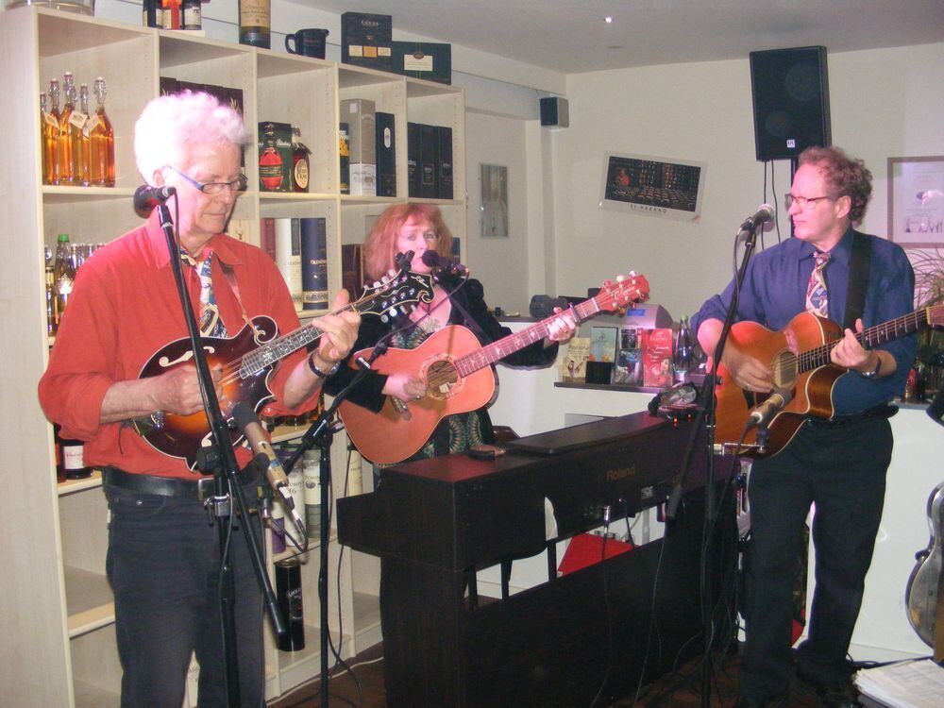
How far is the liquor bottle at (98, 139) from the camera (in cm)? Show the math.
Edge pixels: (96, 78), (102, 186)
Physical size parallel to the image plane ≈ 29.9 cm
Size in pixels = √((102 − 96)² + (186 − 78)²) = 108 px
Focal length ≈ 940 px
Depth = focal length × physical size ÷ size in pixels = 940 × 29.9 ÷ 108 = 260.2 cm
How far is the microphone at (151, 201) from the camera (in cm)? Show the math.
Edge pixels: (138, 216), (172, 187)
Physical size parallel to the image plane ≈ 7.6 cm
Size in pixels = √((172 − 138)² + (216 − 187)²) = 45 px
Depth = focal length × physical size ÷ size in pixels = 940 × 7.6 ÷ 45 = 158.8 cm
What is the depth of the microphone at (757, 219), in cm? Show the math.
Edge pixels: (741, 233), (771, 205)
Physical size parallel to the image plane ≈ 9.6 cm
Size in pixels = √((771 − 741)² + (233 − 205)²) = 41 px
Depth = focal length × physical size ÷ size in pixels = 940 × 9.6 ÷ 41 = 220.1 cm
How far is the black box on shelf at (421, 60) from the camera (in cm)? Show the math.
Edge pixels: (391, 63), (451, 63)
Physical size parallel to the image plane ≈ 23.7 cm
Size in pixels = 451 − 391 = 60 px
Depth = focal length × physical size ÷ size in pixels = 940 × 23.7 ÷ 60 = 371.3 cm
